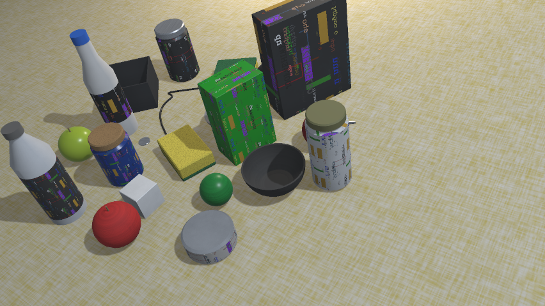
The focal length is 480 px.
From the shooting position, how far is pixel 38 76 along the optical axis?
1.244 m

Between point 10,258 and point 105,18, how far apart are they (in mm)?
841

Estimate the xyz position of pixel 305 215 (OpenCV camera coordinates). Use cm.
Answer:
(5.4, 10.2, 78.6)

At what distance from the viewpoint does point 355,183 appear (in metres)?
0.819

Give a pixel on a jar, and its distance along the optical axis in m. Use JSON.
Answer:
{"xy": [329, 144], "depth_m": 0.735}

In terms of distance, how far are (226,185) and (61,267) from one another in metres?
0.299

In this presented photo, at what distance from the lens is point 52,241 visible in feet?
2.733

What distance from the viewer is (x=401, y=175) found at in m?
0.815

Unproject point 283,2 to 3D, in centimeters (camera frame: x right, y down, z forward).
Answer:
(2.0, -27.2, 87.5)

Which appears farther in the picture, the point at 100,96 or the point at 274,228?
the point at 100,96

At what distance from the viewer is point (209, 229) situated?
752 mm

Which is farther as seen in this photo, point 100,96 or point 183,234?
point 100,96

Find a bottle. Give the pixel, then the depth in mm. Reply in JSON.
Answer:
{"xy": [43, 175], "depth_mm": 778}

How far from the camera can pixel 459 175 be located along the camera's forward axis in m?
0.796

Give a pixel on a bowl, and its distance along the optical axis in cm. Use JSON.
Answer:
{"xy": [274, 169], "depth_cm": 86.5}

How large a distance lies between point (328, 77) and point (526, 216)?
0.433 m

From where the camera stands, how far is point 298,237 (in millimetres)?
757

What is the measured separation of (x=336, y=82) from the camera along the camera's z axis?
974mm

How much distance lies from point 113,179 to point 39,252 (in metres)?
0.172

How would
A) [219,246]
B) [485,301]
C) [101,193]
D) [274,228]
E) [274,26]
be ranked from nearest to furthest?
[485,301], [219,246], [274,228], [274,26], [101,193]
